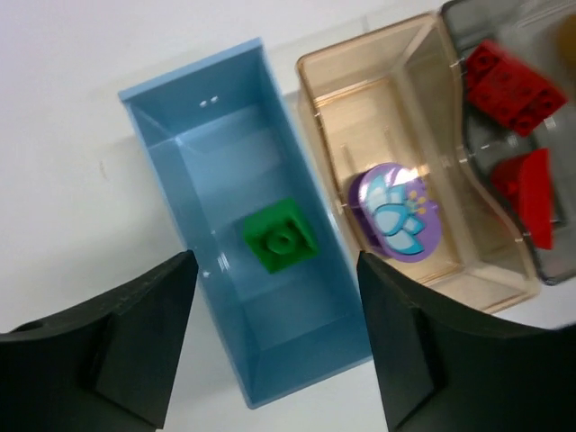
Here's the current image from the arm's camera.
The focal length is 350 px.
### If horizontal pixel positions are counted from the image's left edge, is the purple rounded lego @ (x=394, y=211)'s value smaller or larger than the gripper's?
larger

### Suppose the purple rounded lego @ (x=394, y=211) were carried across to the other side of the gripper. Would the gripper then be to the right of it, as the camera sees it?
yes

